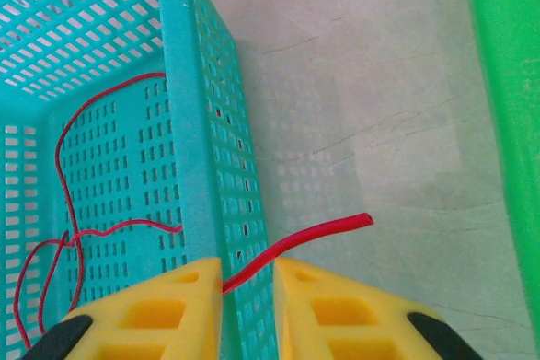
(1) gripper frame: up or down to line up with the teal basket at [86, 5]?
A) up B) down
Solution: A
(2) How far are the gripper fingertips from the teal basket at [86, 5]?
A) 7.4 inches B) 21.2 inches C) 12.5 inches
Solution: A
